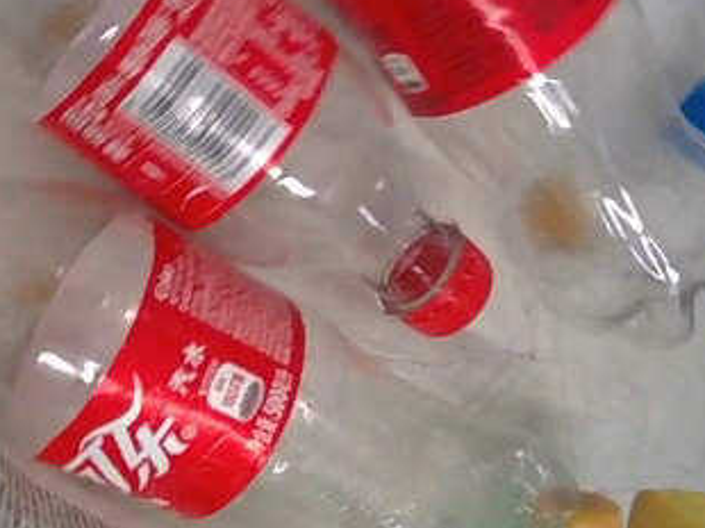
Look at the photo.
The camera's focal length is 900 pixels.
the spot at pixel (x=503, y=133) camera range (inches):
10
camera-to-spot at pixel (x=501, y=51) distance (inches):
9
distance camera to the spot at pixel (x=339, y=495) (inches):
9
